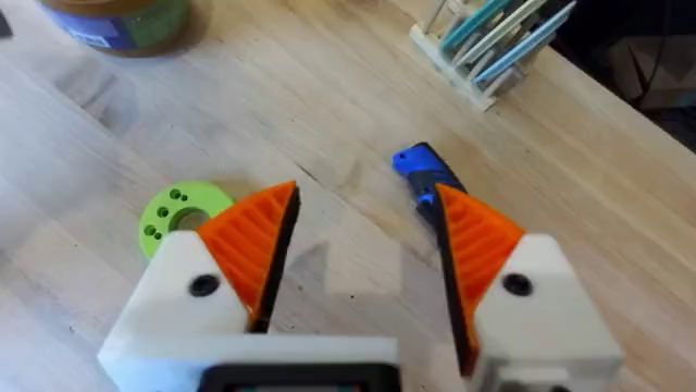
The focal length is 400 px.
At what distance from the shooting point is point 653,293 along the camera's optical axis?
1.389 feet

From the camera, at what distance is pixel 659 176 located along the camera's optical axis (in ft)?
1.517

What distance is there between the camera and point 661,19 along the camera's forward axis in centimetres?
140.6

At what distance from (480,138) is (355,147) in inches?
5.60

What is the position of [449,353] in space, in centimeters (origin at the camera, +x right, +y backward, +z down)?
(9.3, -38.0, 15.6)

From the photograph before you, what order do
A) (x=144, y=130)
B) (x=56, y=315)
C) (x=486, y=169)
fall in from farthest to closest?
(x=486, y=169) > (x=144, y=130) > (x=56, y=315)

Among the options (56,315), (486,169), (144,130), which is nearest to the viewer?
(56,315)

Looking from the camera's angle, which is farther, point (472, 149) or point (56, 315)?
point (472, 149)

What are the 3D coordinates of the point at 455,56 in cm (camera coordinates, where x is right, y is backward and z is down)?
(11.3, -44.1, -14.8)

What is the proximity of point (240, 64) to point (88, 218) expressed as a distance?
21.4 centimetres

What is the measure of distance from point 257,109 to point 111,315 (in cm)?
23.6

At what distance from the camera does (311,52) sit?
447 millimetres

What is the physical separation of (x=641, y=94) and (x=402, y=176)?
1482 millimetres

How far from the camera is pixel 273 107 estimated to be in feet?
1.389

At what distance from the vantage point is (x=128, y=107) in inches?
15.86

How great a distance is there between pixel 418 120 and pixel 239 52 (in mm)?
209

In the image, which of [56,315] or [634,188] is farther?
[634,188]

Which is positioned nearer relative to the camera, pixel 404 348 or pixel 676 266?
pixel 404 348

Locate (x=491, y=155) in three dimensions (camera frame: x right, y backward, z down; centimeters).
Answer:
(15.3, -44.2, -3.9)

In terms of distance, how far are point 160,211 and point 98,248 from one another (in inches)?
2.58

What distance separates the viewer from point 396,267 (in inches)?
15.55

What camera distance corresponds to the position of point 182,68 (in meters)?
0.422

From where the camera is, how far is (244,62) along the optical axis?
0.433 meters
